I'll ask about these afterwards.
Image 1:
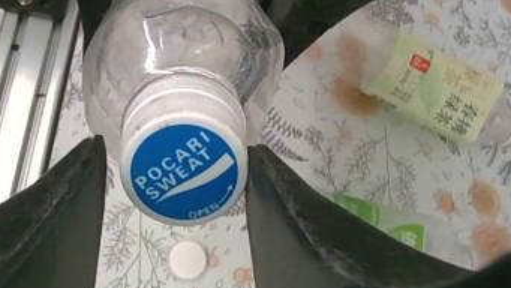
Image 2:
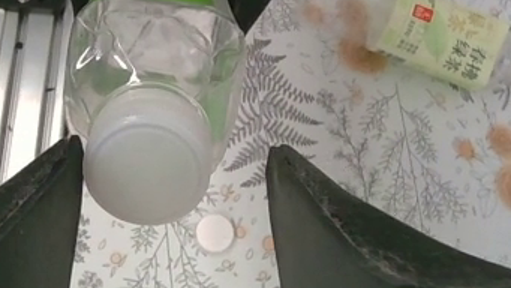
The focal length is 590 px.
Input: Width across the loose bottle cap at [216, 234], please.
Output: 2.8 centimeters.
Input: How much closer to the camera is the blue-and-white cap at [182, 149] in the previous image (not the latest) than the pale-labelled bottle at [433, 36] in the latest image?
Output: 35.6 centimeters.
